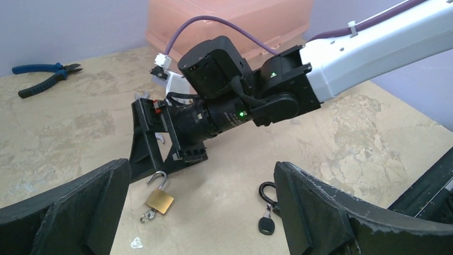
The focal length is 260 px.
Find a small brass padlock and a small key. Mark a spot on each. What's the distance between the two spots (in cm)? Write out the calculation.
Small brass padlock: pixel (159, 201), depth ≈ 41.6 cm
Small key: pixel (266, 224), depth ≈ 41.5 cm
Difference across the image ≈ 17.7 cm
Depth difference = 41.6 − 41.5 = 0.1 cm
Distance = √(difference across the image² + depth difference²) = √(17.7² + 0.1²) = 17.7 cm
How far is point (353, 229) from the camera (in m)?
0.066
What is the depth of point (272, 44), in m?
0.604
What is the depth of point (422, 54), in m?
0.253
